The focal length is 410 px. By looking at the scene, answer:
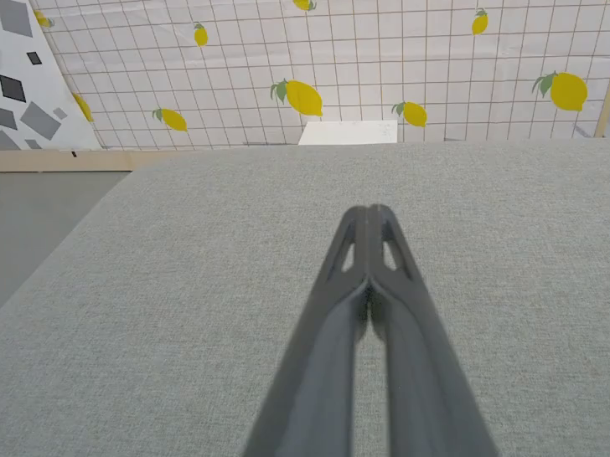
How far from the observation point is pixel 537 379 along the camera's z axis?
216mm

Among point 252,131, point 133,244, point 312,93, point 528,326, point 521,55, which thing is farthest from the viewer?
point 252,131

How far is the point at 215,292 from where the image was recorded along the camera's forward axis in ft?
1.015

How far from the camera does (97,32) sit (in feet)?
3.015

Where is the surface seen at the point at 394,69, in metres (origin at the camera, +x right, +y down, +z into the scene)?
(0.192, -0.348, 0.845)

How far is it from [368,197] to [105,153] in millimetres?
1020

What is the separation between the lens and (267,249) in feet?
1.091

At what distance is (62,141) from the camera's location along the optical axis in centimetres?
116.5

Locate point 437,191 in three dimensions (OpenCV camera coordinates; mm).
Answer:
(118, -34, 353)

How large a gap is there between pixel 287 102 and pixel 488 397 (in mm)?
842

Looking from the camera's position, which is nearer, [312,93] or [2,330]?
[2,330]

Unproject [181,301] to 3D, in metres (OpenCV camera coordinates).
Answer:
(-0.088, 0.051, 0.310)

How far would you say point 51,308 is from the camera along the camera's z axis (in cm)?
33.9

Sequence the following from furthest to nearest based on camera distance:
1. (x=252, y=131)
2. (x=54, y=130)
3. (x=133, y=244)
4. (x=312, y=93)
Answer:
1. (x=54, y=130)
2. (x=252, y=131)
3. (x=312, y=93)
4. (x=133, y=244)

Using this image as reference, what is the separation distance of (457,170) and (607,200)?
0.128m

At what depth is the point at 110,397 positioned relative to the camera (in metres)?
0.263

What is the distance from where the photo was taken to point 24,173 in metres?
1.299

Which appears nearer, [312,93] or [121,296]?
[121,296]

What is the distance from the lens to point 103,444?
0.242 m

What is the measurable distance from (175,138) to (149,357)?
2.943 feet

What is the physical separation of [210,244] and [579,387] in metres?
0.276

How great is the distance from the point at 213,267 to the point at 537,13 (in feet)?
2.586

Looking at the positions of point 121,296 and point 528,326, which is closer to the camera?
point 528,326
